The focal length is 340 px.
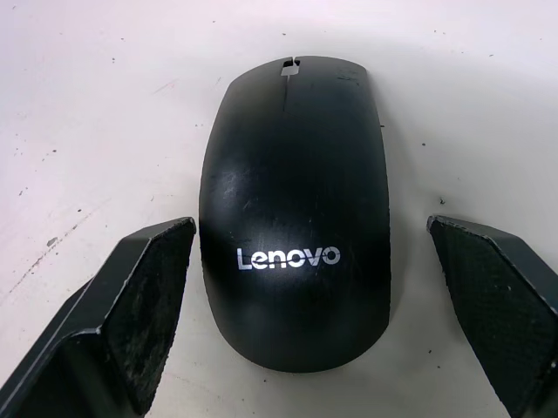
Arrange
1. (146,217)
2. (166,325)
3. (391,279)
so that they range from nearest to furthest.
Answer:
(166,325) < (391,279) < (146,217)

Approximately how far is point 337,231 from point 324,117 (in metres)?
0.04

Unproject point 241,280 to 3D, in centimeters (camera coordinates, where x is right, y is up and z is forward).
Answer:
(-0.9, -1.9, 8.6)

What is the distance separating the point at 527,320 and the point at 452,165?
0.226 ft

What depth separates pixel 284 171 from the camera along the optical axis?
9.3 centimetres

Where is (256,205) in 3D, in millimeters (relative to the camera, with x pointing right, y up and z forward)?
(-6, 0, 90)

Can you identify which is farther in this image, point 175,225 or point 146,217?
point 146,217

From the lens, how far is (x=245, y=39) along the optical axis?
0.552 ft

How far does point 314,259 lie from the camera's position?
0.08 m

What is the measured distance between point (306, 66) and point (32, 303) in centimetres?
12.7

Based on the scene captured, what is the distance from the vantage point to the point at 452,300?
90 millimetres

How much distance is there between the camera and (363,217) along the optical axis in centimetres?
8.9

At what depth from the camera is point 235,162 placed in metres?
0.10

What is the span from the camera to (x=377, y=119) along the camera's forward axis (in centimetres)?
11.1

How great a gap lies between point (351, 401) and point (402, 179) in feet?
0.23

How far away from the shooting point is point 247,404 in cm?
9.4

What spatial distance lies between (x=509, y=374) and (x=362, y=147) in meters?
0.07

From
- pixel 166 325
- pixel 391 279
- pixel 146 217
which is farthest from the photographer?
pixel 146 217

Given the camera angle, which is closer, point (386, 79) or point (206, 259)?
point (206, 259)

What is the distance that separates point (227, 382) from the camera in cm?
9.7

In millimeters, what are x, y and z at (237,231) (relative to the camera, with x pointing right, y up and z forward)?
(-11, -6, 89)

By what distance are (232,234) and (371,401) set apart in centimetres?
5.7

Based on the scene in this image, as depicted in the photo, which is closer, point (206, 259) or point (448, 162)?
point (206, 259)
